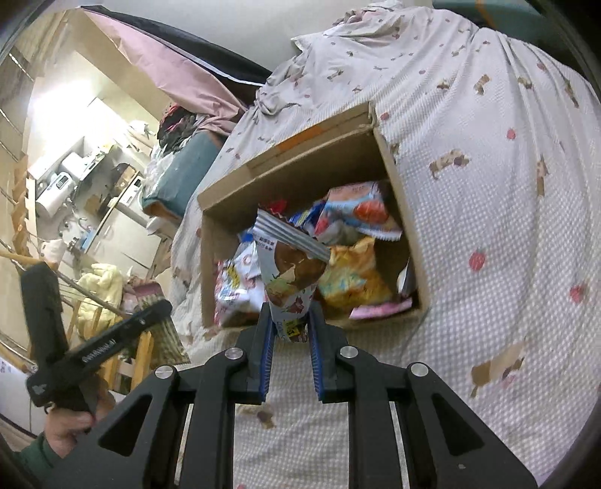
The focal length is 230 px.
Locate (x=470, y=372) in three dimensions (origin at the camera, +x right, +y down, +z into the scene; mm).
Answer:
(169, 114, 145)

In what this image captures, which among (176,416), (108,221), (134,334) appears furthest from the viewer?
(108,221)

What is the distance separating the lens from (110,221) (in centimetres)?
202.9

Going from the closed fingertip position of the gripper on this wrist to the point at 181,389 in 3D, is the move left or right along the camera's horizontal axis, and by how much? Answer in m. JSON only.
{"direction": "left", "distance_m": 0.040}

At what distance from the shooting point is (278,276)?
3.45 inches

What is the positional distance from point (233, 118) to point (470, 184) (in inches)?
40.67

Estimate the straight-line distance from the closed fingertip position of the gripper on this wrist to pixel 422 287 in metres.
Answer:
0.104

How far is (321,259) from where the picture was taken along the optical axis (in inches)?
3.40

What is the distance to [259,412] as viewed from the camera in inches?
10.09

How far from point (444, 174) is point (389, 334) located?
23.5cm

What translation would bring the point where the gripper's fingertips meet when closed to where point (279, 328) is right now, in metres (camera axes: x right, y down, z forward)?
(-0.006, 0.001, -0.024)

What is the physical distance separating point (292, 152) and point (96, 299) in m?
1.472

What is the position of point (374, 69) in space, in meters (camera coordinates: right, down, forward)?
(0.278, -0.603, 0.561)

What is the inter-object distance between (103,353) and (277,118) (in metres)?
0.930

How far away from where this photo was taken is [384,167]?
0.256 metres

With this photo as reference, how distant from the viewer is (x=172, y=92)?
2.542 ft

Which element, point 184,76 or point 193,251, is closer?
point 193,251

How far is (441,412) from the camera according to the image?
0.050 metres

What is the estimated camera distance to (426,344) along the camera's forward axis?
19.1cm

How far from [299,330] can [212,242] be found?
27.4 cm

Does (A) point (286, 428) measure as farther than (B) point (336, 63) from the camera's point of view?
No

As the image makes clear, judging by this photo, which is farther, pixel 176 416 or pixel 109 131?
pixel 109 131

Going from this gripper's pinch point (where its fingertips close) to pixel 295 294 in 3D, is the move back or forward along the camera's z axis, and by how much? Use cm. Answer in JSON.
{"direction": "back", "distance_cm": 3.6}

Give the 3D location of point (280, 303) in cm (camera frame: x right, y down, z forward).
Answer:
(-0.5, 2.2, 9.5)

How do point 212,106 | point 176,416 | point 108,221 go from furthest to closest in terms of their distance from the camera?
point 108,221, point 212,106, point 176,416

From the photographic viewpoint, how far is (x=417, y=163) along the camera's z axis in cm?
31.3

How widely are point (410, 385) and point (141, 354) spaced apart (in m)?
1.741
